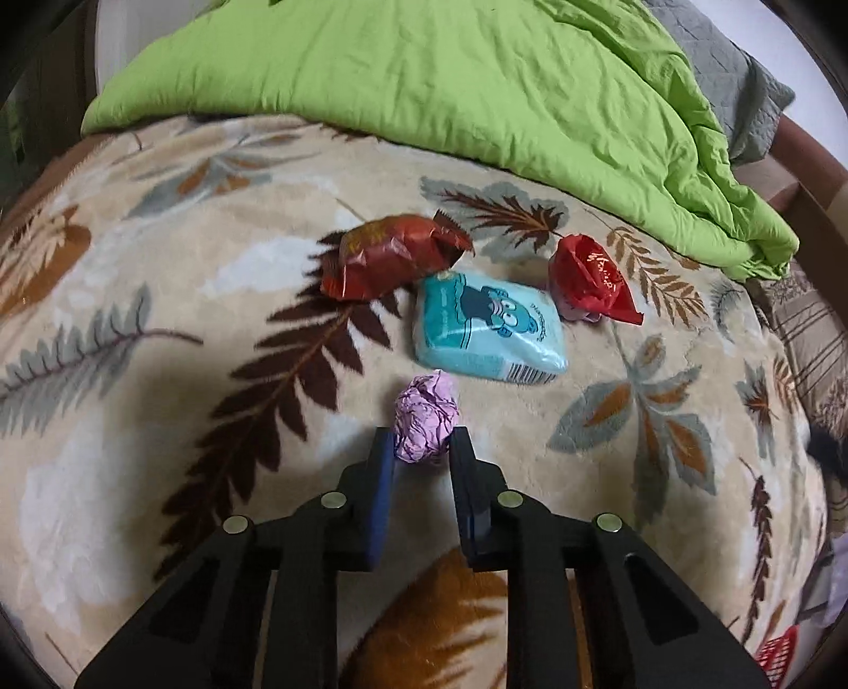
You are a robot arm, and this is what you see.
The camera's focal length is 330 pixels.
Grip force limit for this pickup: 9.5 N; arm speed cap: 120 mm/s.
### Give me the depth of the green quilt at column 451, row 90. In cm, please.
25.7 cm.

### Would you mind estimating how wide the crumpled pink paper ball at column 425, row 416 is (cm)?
2.4 cm.

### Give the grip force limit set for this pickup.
9.5 N

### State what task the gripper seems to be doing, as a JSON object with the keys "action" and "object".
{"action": "grasping or releasing", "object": "crumpled pink ball"}

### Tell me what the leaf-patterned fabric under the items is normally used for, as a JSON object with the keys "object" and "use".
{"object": "leaf-patterned blanket", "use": "covering a bed or keeping someone warm"}

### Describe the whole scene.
A black two-fingered gripper reaches over a beige blanket printed with brown and grey leaves, with a crumpled pink ball between its fingertips. Beyond it lie a light blue packet with a cartoon character and two shiny red wrapped items. A bright green cover is spread across the back, with a grey quilted item behind it on the right.

